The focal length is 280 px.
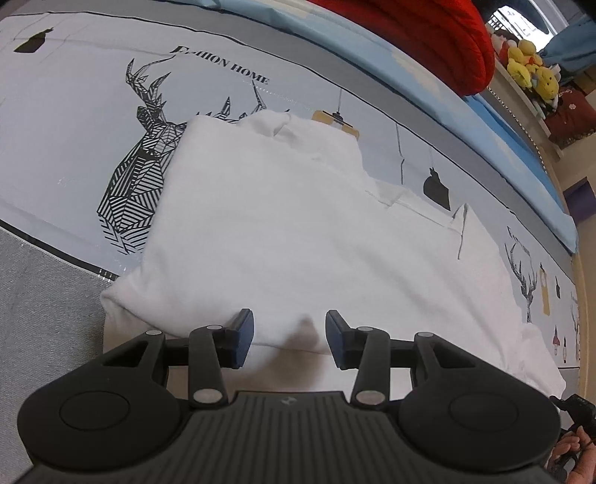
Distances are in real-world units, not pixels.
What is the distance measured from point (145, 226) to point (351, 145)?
0.655 feet

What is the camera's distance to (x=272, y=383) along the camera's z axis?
17.2cm

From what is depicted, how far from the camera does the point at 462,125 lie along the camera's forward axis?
17.17 inches

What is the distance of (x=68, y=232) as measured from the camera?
14.9cm

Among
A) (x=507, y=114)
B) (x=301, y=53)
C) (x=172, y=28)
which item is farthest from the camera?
(x=507, y=114)

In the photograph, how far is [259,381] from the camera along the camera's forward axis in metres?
0.170

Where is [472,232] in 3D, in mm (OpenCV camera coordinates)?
(260, -25, 337)

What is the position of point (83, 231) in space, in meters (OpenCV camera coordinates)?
(-0.145, -0.013, 0.155)

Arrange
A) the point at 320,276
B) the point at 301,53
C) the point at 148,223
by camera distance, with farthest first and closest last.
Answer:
the point at 301,53, the point at 320,276, the point at 148,223

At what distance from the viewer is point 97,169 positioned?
170mm

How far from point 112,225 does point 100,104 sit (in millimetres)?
129

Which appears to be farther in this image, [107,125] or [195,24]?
[195,24]

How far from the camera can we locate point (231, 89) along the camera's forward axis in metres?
0.245

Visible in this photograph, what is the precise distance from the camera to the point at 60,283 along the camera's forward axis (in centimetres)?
13.8

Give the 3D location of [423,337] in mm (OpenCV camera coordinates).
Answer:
(49, 32, 91)

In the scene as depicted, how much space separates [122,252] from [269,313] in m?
0.110

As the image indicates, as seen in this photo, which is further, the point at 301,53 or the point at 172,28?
the point at 301,53

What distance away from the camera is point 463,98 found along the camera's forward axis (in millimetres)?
554

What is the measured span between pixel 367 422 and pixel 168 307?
0.450ft

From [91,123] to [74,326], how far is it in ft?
0.551

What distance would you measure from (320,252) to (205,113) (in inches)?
6.38

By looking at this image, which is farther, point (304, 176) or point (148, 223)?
point (304, 176)

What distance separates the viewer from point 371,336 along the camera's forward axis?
0.099 metres
